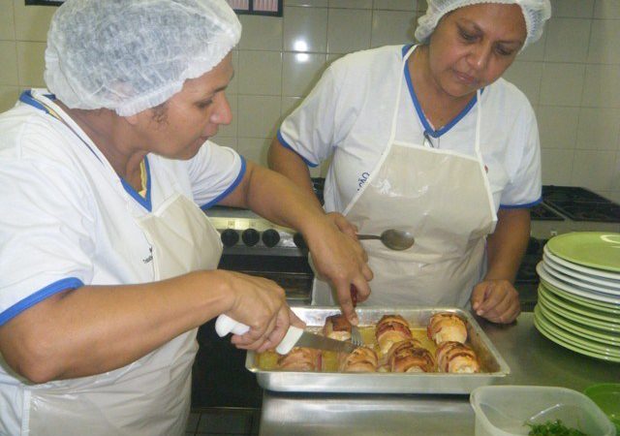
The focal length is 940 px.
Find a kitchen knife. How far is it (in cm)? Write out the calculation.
Position in the image: (288, 339)
Edge pixels: (215, 325), (356, 347)
Size in the image = sqrt((356 - 215)^2 + (347 - 325)^2) = 143 px
True size: about 23.1 cm
Distance = focal length * true size / size in the image = 940 * 23.1 / 143 = 151.8 cm
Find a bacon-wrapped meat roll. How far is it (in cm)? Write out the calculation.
Position in the image: (410, 358)
Edge pixels: (387, 355), (434, 360)
Size in the image = sqrt((434 - 387)^2 + (360 - 355)^2) = 47 px
True size: about 7.9 cm
Distance = focal length * true size / size in the image = 940 * 7.9 / 47 = 158.0 cm
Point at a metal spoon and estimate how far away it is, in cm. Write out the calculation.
Position in the image: (392, 238)
Edge pixels: (357, 235), (415, 240)
Size in the image = sqrt((415 - 357)^2 + (240 - 235)^2) = 58 px
True size: about 12.1 cm
Distance = focal length * true size / size in the image = 940 * 12.1 / 58 = 196.1 cm
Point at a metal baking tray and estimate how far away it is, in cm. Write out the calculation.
Position in the image: (385, 378)
Edge pixels: (245, 366), (501, 357)
Size in the image = sqrt((501 - 245)^2 + (366 - 357)^2) = 256 px
True size: about 41.0 cm
Distance = focal length * true size / size in the image = 940 * 41.0 / 256 = 150.5 cm
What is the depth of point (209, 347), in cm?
263.4
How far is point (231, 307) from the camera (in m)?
1.379
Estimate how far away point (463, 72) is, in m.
1.822
